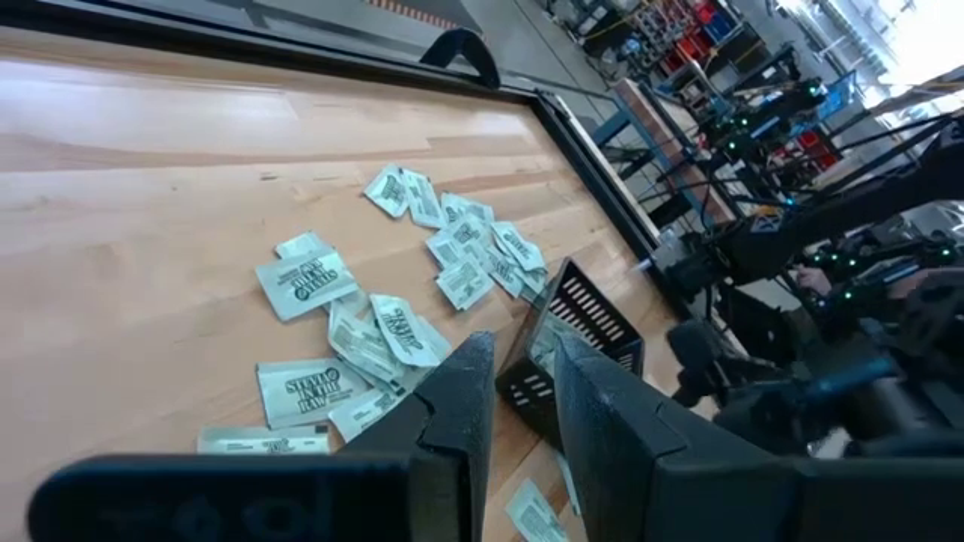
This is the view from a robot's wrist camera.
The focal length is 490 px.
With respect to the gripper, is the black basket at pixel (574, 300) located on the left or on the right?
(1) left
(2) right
(2) right
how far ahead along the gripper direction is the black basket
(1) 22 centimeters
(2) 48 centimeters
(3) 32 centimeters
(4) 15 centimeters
(3) 32 centimeters
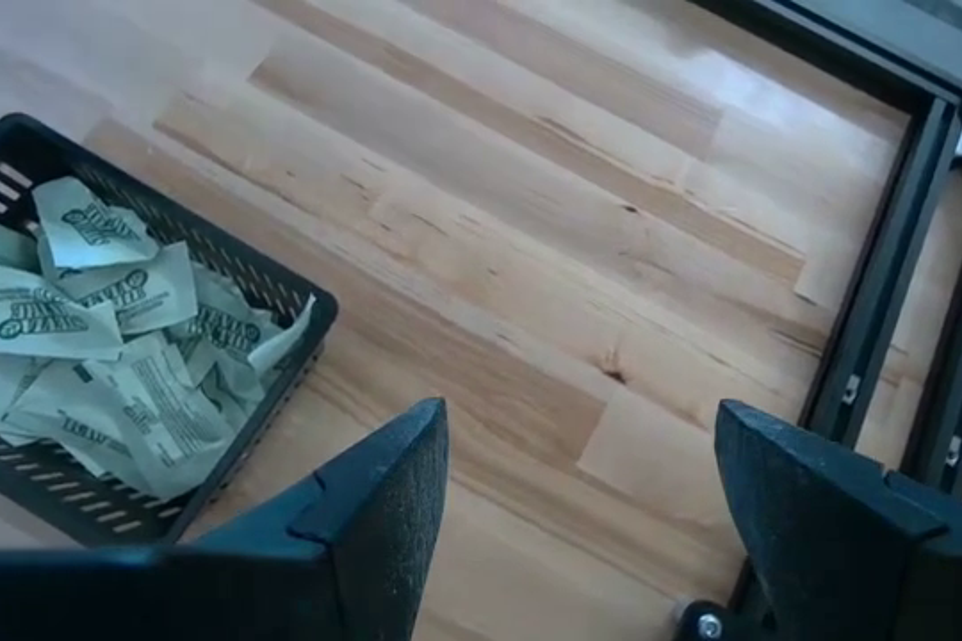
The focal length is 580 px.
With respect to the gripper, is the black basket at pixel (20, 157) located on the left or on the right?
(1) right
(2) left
(2) left
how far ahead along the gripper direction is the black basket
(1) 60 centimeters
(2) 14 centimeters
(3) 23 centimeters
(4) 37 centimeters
(2) 14 centimeters
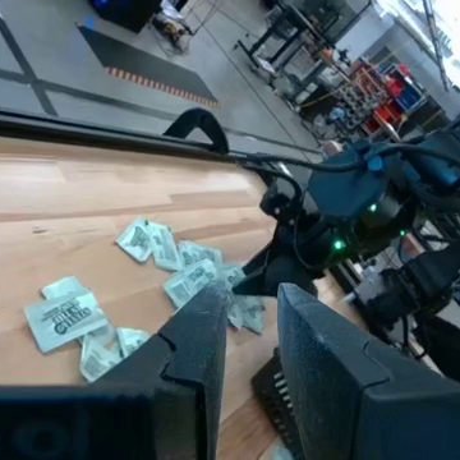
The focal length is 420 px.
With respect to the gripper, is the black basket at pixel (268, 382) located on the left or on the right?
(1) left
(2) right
(2) right
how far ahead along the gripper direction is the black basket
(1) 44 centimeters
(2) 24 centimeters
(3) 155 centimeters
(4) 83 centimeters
(2) 24 centimeters
